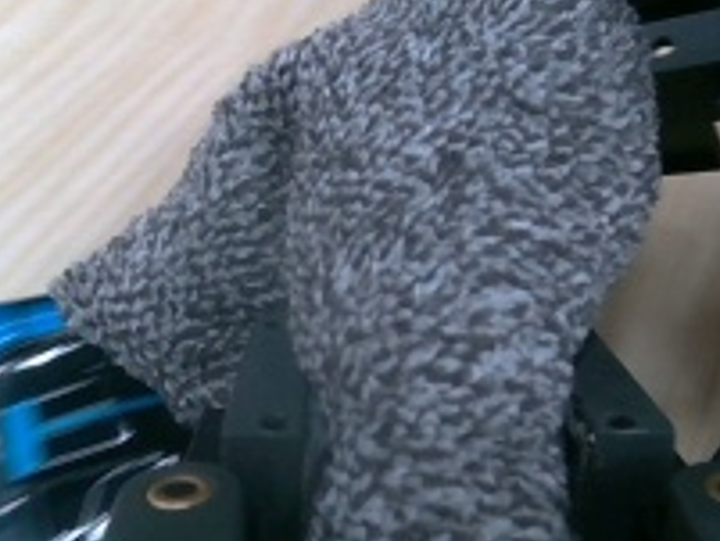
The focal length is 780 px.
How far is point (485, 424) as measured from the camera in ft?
0.238

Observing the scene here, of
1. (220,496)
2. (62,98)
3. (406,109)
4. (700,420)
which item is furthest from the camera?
(62,98)

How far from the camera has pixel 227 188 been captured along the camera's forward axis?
0.104 metres

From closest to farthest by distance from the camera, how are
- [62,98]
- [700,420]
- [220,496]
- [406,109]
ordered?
1. [220,496]
2. [406,109]
3. [700,420]
4. [62,98]

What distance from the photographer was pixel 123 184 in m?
0.182

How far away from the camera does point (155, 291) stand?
0.362 feet

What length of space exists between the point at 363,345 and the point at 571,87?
3.9 centimetres

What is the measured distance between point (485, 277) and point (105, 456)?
0.196ft

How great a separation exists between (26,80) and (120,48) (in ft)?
0.083

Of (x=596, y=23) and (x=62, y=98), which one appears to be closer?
(x=596, y=23)

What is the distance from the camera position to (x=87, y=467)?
108 mm

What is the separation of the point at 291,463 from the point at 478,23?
56 millimetres

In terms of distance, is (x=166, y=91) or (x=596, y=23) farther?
(x=166, y=91)

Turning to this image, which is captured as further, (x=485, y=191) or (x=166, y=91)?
(x=166, y=91)

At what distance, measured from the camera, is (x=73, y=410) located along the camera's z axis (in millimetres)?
108

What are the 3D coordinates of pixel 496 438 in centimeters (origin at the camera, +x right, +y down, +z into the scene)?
(1.3, 1.6, 7.2)

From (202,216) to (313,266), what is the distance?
2.5 cm

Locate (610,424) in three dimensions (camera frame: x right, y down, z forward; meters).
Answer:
(0.024, 0.015, 0.073)

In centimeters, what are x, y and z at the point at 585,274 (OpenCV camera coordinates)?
(2.4, 0.0, 8.3)

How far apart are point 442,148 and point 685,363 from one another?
0.382 feet

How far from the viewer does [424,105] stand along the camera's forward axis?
0.090 metres

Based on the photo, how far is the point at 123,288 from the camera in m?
0.113

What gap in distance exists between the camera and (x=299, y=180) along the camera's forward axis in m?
0.095
